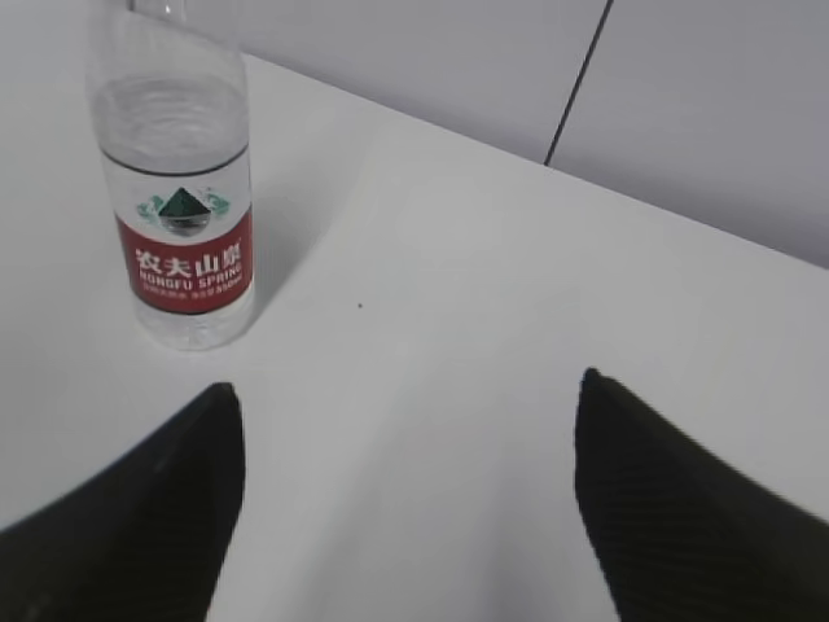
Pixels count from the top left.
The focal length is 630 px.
Q: Would the hand remain short of the bottle located at <183, 195> following a 8.7cm forward move along its axis?
A: Yes.
Q: Is the gripper currently to the right of the bottle located at <183, 195>, so that it must move left?
A: Yes.
